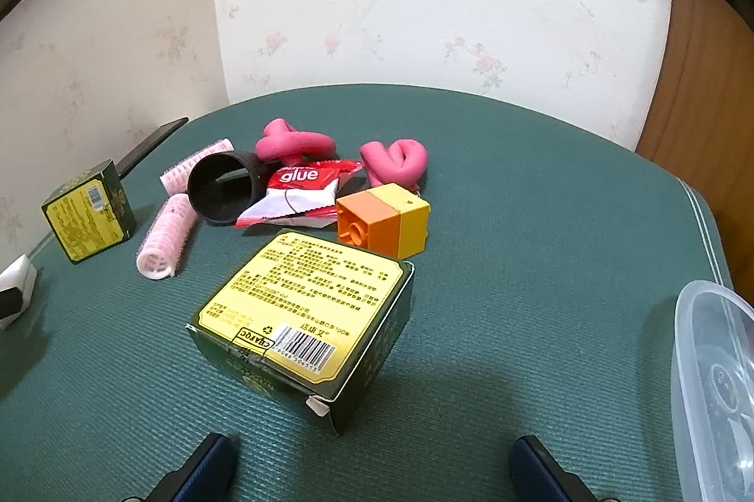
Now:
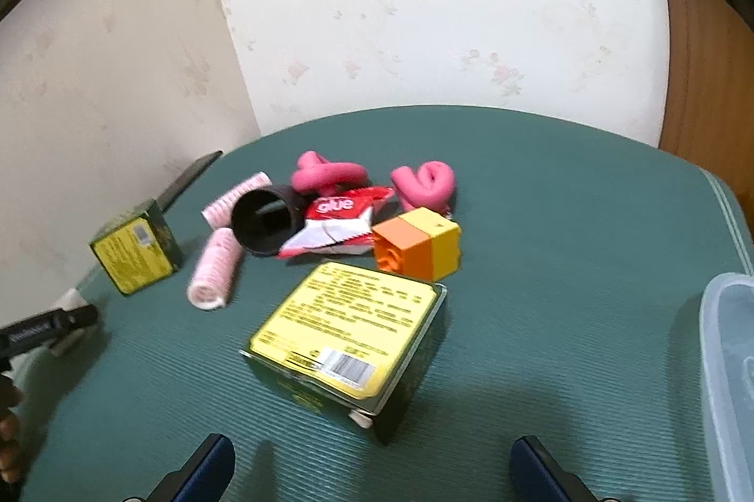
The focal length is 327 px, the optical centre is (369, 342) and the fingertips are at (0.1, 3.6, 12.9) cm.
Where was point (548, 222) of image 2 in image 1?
[521, 211]
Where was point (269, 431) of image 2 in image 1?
[216, 416]
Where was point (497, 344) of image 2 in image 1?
[463, 331]
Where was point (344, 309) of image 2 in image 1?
[302, 283]
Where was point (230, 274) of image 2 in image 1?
[182, 242]
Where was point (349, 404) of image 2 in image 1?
[304, 388]
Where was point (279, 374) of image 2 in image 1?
[227, 352]
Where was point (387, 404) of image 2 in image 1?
[345, 390]
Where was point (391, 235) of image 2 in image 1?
[356, 208]
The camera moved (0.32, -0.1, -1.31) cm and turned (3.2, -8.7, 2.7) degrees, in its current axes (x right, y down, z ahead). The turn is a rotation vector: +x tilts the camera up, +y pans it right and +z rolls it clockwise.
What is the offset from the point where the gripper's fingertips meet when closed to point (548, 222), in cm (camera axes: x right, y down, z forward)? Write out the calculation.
In image 1: (521, 211)
Lens distortion: too large to triangulate
Estimated depth ≈ 19.9 cm
Right of the camera ≈ 12.9 cm
Down from the camera ≈ -8.7 cm
From the fingertips = (right, down, depth) − fingertips = (12.9, -8.7, 19.9) − (0.1, 3.6, 12.9) = (12.8, -12.3, 7.0) cm
Between the fingers? no
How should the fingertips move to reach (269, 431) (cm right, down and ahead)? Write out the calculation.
In image 1: (216, 416)
Lens distortion: too large to triangulate
Estimated depth ≈ 14.9 cm
Right of the camera ≈ -4.9 cm
Down from the camera ≈ 4.4 cm
From the fingertips = (right, down, depth) − fingertips = (-4.9, 4.4, 14.9) − (0.1, 3.6, 12.9) = (-5.0, 0.8, 2.0) cm
Between the fingers? no
